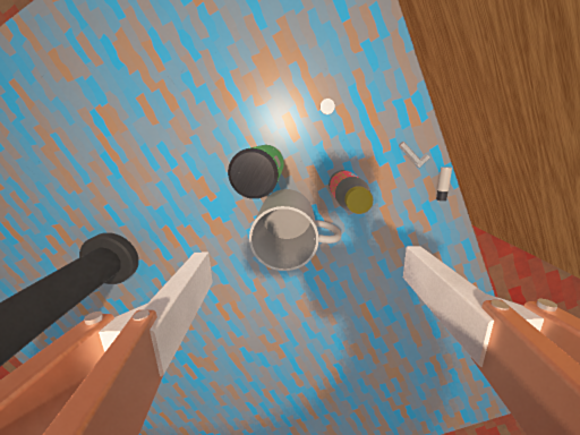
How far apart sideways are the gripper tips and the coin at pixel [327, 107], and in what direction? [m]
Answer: 0.048 right
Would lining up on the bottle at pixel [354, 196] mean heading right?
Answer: Yes
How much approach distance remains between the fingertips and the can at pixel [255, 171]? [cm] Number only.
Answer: 14.1
